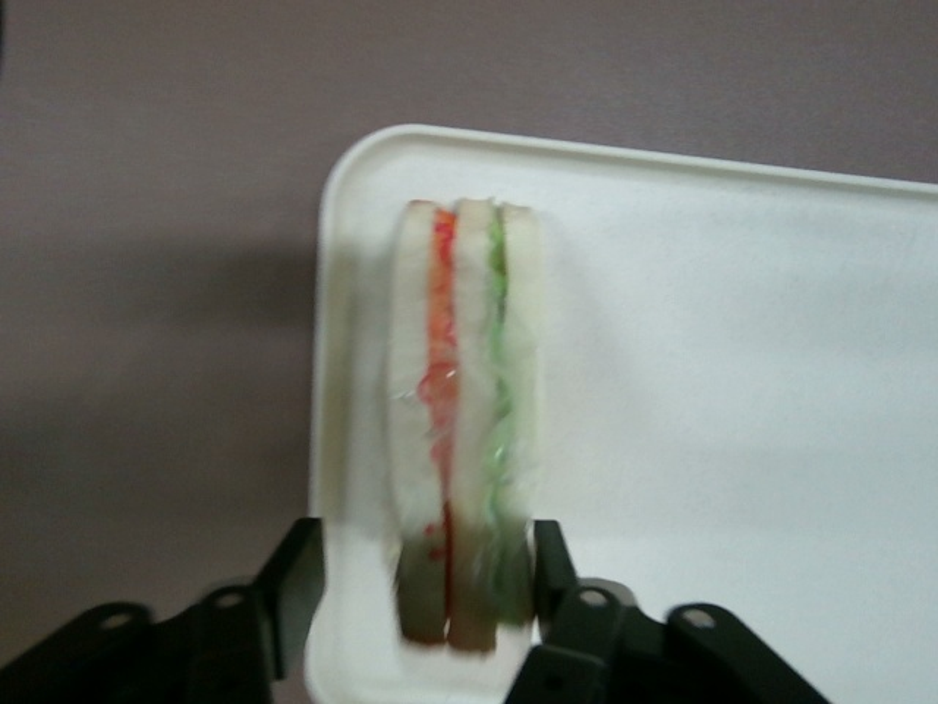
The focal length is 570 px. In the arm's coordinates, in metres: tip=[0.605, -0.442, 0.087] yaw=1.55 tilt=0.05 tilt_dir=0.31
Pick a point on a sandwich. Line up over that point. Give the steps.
Sandwich: pixel (465, 468)
Going straight down, the gripper lands at: (430, 541)
Offset right in the image ~ 0.009 m
Offset up in the image ~ 0.030 m
Image right, in the arm's axes = (cos(yaw), sin(yaw)) = (cos(1.55), sin(1.55)) = (0.021, 1.000)
Image up, in the arm's axes = (-sin(yaw), cos(yaw)) = (-1.000, 0.021)
Move = offset right * image right + offset up * image up = 0.009 * (0.021, 1.000) + 0.030 * (-1.000, 0.021) = (-0.030, 0.010) m
Target = tip + move = (0.605, -0.442) + (-0.030, 0.010) = (0.575, -0.432) m
Distance to move = sqrt((-0.030)**2 + 0.010**2) = 0.032 m
Lined up before the move (within 0.02 m)? 0.032 >= 0.02, so no
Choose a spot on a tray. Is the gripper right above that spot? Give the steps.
Tray: pixel (732, 383)
Going straight down, the gripper lands at: (430, 541)
Offset right in the image ~ 0.125 m
Offset up in the image ~ 0.024 m
Image right, in the arm's axes = (cos(yaw), sin(yaw)) = (cos(1.55), sin(1.55)) = (0.021, 1.000)
Image up, in the arm's axes = (-sin(yaw), cos(yaw)) = (-1.000, 0.021)
Move = offset right * image right + offset up * image up = 0.125 * (0.021, 1.000) + 0.024 * (-1.000, 0.021) = (-0.021, 0.126) m
Target = tip + move = (0.605, -0.442) + (-0.021, 0.126) = (0.584, -0.316) m
Distance to move = sqrt((-0.021)**2 + 0.126**2) = 0.128 m
Lined up (within 0.02 m)? 0.128 >= 0.02, so no
